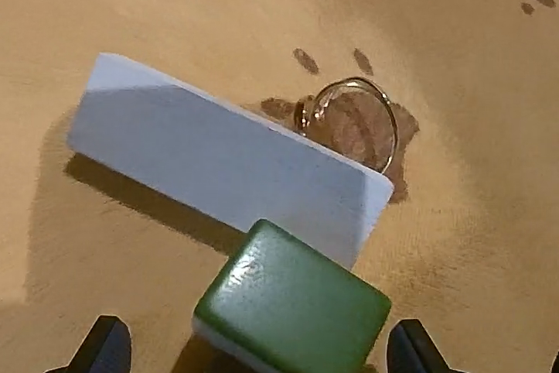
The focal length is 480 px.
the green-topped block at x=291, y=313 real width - 0.038 m
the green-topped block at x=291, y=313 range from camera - 0.102 m
